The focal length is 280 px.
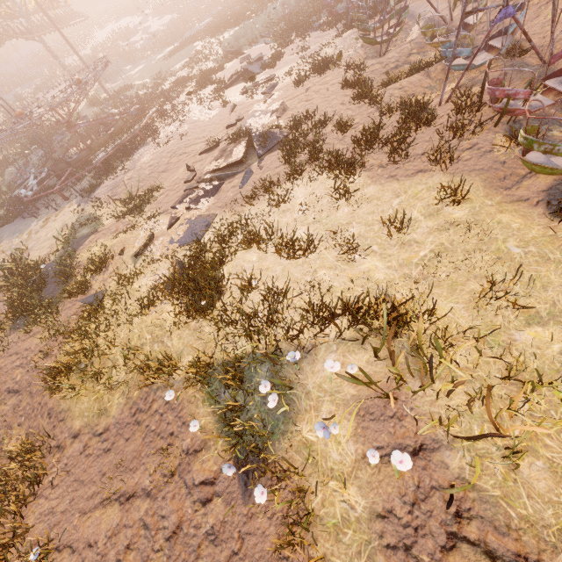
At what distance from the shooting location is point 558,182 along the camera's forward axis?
607cm

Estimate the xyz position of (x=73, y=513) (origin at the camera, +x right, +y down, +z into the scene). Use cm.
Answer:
(-399, 446, 539)

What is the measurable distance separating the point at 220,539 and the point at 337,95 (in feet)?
47.7

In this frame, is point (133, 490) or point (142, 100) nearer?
point (133, 490)

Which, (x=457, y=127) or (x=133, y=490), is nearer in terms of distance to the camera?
(x=133, y=490)

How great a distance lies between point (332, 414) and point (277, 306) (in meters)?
2.31

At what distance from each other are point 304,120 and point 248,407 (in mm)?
11390

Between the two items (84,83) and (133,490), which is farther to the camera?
(84,83)

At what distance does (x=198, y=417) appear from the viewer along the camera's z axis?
210 inches

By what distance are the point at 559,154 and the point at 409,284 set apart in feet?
11.7

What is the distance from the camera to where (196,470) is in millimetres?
4828

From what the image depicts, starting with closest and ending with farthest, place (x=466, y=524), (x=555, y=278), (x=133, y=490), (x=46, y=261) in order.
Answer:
(x=466, y=524) → (x=555, y=278) → (x=133, y=490) → (x=46, y=261)

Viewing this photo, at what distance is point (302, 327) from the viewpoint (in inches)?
218

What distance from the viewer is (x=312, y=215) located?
8086mm

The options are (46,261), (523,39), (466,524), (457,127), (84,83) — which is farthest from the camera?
(84,83)

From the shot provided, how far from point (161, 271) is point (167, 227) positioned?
2565 millimetres

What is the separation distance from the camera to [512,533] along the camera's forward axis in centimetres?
309

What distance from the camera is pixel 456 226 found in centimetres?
604

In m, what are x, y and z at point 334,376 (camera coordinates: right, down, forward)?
(0.88, 1.58, 4.66)

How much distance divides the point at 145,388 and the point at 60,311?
6.07m

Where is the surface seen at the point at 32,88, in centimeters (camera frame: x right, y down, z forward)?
(-3801, -2943, 4291)

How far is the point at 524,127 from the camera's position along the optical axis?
563 centimetres

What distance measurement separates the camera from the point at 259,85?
647 inches
